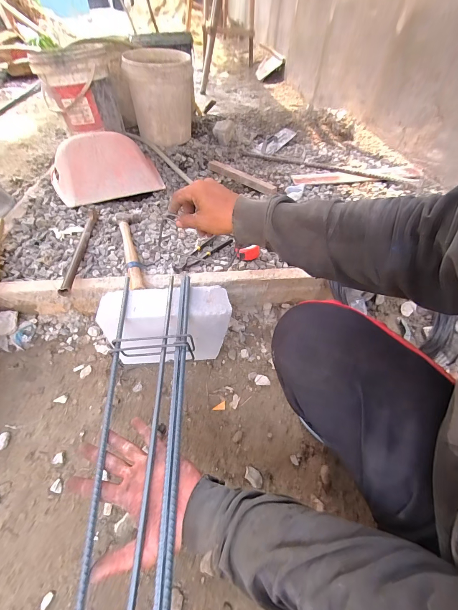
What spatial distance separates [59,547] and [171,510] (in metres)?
0.314

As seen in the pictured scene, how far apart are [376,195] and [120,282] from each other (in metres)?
1.117

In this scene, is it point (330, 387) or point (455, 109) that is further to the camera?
point (455, 109)

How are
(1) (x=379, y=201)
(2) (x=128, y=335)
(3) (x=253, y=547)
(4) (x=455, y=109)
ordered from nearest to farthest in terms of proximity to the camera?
(3) (x=253, y=547), (1) (x=379, y=201), (2) (x=128, y=335), (4) (x=455, y=109)

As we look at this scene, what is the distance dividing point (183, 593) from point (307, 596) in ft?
0.995

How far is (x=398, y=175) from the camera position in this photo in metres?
1.256

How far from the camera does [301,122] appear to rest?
5.478 feet

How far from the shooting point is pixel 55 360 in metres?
0.696

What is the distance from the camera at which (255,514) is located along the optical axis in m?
0.315

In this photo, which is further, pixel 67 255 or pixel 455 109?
pixel 455 109

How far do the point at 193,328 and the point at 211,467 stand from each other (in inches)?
11.09

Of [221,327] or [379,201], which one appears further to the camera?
[221,327]

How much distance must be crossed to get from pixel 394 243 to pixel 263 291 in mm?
456

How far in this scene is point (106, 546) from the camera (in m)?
0.476

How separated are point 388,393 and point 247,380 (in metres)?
0.429

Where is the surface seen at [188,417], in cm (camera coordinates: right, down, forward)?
(-9.0, 25.0, 61.6)

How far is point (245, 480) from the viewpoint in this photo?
0.551 metres

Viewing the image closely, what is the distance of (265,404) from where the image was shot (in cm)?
65.1

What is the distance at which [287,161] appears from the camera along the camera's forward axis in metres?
1.415

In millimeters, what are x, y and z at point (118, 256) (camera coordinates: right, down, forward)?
(-325, -143, 802)

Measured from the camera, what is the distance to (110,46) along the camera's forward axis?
51.66 inches

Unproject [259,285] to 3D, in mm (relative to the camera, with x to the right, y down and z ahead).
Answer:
(85, -54, 764)

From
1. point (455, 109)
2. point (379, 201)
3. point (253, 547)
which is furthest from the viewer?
point (455, 109)
